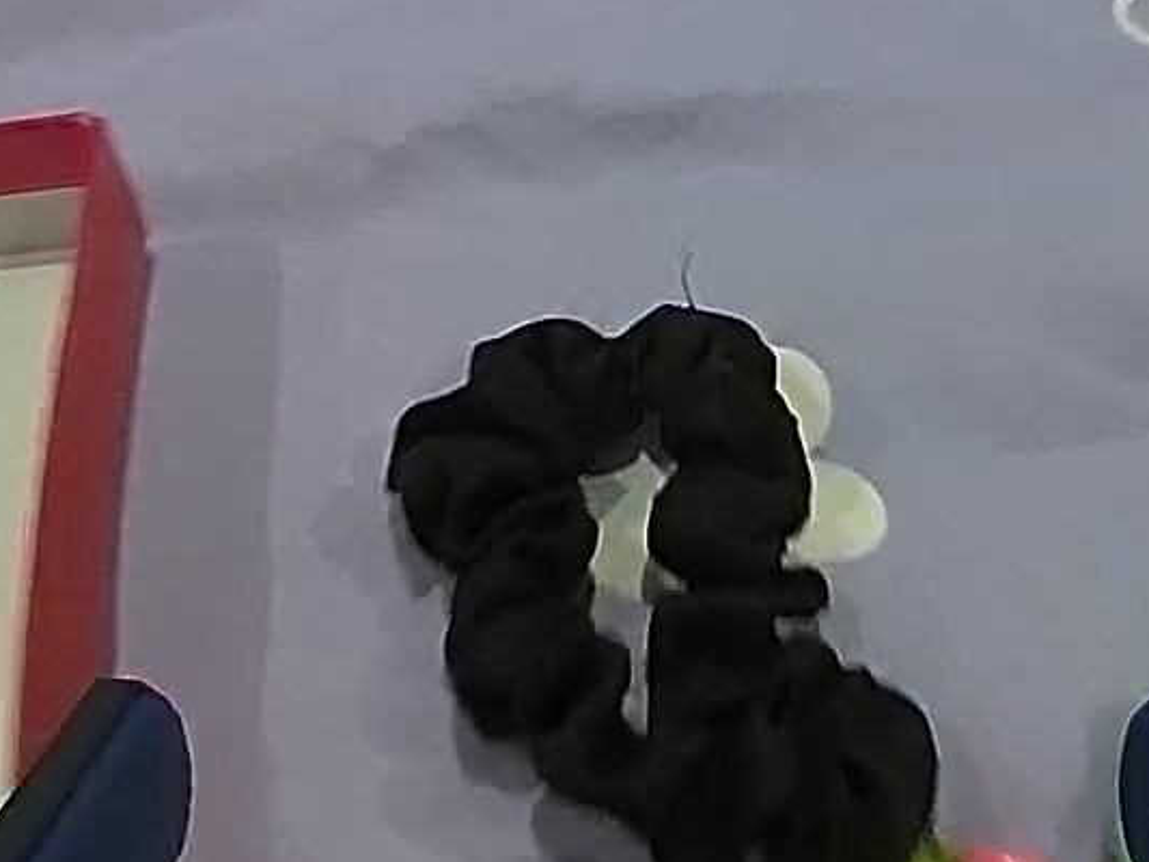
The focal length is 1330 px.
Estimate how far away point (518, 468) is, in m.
0.166
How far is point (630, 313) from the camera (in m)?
0.200
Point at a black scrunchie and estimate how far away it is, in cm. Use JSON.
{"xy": [770, 757], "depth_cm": 14.9}
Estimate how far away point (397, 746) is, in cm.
16.5
